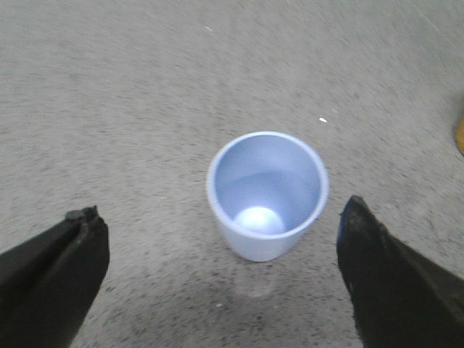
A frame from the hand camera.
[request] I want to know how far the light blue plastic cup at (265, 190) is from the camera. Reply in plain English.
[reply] The distance between the lens and the light blue plastic cup at (265, 190) is 30.3cm.
